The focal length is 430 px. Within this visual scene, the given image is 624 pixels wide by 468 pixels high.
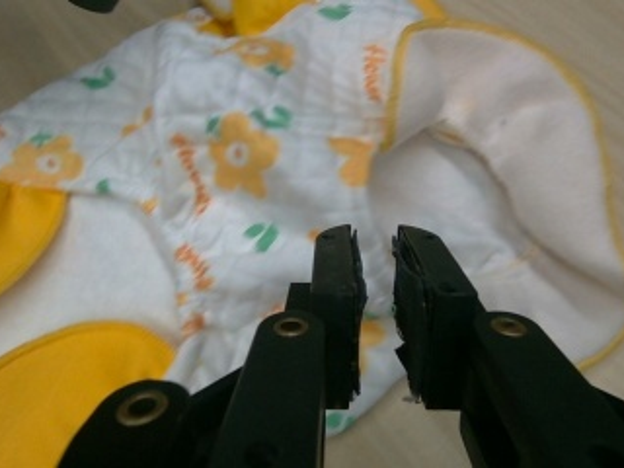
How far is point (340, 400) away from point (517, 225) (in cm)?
12.3

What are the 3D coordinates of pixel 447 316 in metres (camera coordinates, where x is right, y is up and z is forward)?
(0.024, -0.014, 0.073)

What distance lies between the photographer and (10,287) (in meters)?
0.167

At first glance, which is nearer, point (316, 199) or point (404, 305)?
point (404, 305)

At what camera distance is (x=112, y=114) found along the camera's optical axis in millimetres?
187

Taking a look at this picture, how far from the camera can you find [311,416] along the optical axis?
5.2 cm

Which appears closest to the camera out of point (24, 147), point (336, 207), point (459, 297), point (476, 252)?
point (459, 297)

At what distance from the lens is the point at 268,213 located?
13.4 cm

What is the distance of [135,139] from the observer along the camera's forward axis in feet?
0.589

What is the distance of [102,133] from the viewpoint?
0.184 meters

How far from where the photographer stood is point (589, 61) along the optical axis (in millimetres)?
199

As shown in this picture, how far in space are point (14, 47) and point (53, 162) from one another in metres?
0.085

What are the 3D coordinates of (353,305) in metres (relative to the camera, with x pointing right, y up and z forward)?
(0.007, -0.012, 0.074)

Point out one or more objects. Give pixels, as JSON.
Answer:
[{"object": "quilted cloth", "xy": [234, 147]}]

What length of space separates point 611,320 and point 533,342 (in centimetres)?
11.6

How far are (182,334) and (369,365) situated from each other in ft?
0.202

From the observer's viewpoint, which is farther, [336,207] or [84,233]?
[84,233]

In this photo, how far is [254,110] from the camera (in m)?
0.154
